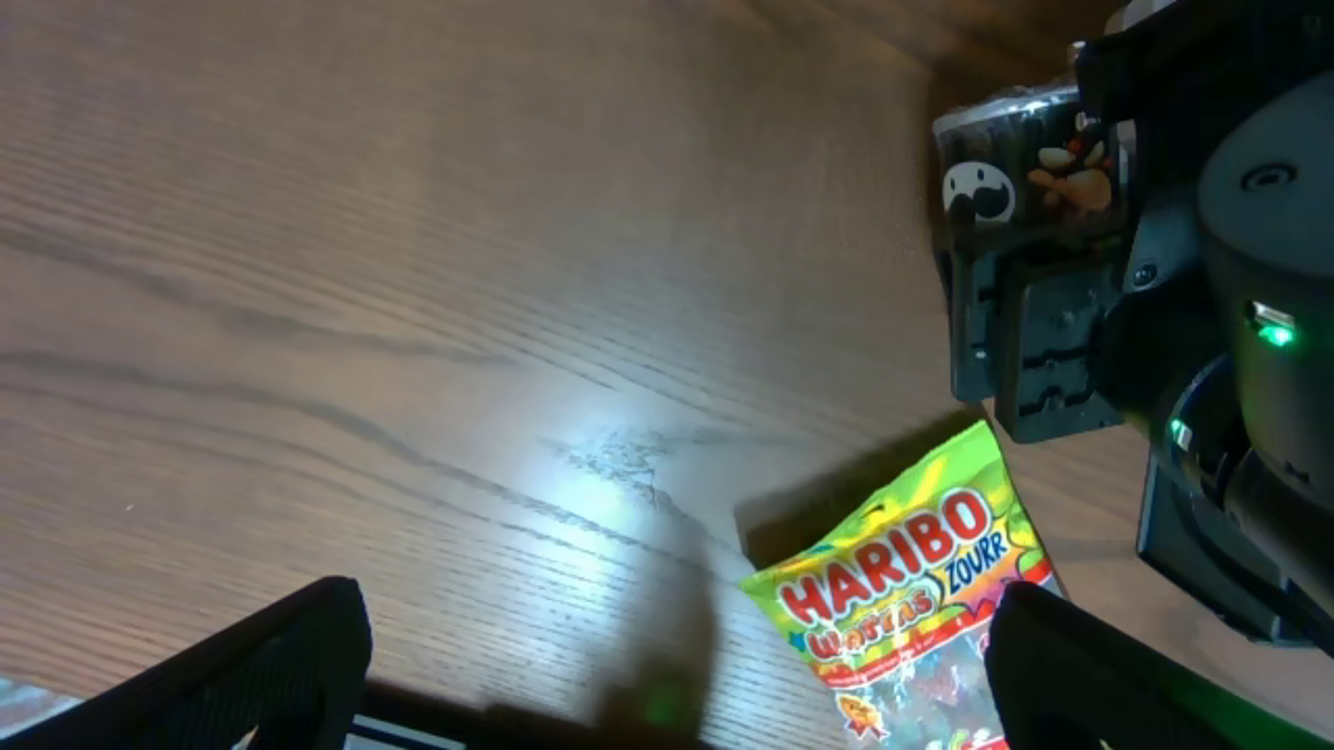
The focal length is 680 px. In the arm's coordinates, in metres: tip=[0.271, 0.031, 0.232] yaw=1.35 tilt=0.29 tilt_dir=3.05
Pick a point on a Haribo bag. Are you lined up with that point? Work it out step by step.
Haribo bag: pixel (878, 603)
Spot straight below the gripper: (688, 363)
Offset right in the picture ≈ 0.093 m
Offset up in the picture ≈ -0.111 m
Picture right, in the arm's axes = (cos(yaw), sin(yaw)) = (cos(1.35), sin(1.35)) = (0.219, 0.976)
Picture up, in the arm's axes = (-sin(yaw), cos(yaw)) = (-0.976, 0.219)
Move = offset right × picture right + offset up × picture up = 0.093 × (0.219, 0.976) + (-0.111) × (-0.976, 0.219) = (0.129, 0.066) m
New position = tip + move = (0.271, 0.031) + (0.129, 0.066) = (0.400, 0.097) m
Distance to move = √(0.129² + 0.066²) = 0.145 m
Lined up (within 0.02 m)? 0.145 ≥ 0.02, so no
